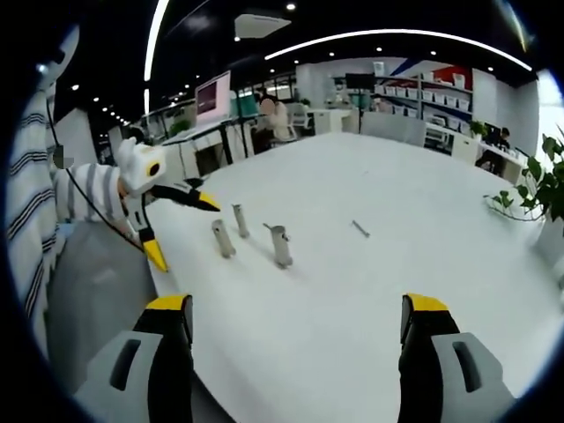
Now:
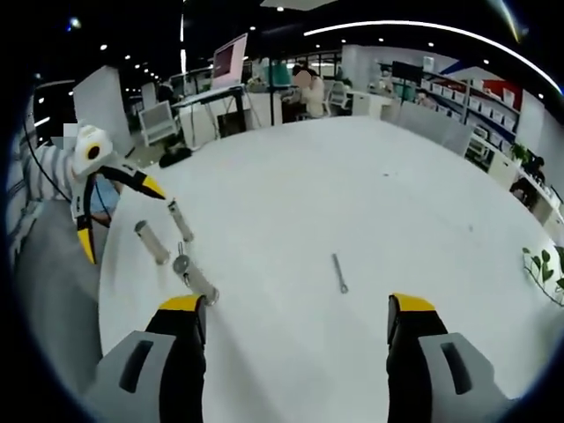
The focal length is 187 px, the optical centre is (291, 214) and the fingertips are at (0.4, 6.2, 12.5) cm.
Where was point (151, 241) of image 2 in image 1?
[224, 237]
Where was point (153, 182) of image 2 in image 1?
[208, 197]
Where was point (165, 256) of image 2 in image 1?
[231, 250]
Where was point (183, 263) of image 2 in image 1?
[278, 230]
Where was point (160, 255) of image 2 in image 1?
[229, 249]
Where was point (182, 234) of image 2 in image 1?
[240, 233]
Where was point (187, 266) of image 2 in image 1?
[282, 231]
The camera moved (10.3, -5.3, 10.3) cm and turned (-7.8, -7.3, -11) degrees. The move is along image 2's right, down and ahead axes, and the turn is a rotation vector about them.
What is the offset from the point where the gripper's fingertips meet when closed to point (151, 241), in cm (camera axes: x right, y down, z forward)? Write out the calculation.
In image 1: (224, 237)
Lens distortion: too large to triangulate
Depth by eye ≈ 17.9 cm
Right of the camera ≈ -17.0 cm
Down from the camera ≈ 3.3 cm
From the fingertips = (right, down, depth) - fingertips = (-17.0, 3.3, 17.9) - (0.4, 6.2, 12.5) = (-17.4, -2.9, 5.4) cm
Between the fingers? no
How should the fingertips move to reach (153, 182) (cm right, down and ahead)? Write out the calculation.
In image 1: (208, 197)
Lens distortion: too large to triangulate
Depth by eye ≈ 22.9 cm
Right of the camera ≈ -21.2 cm
Down from the camera ≈ -4.9 cm
From the fingertips = (right, down, depth) - fingertips = (-21.2, -4.9, 22.9) - (0.4, 6.2, 12.5) = (-21.6, -11.1, 10.4) cm
Between the fingers? no
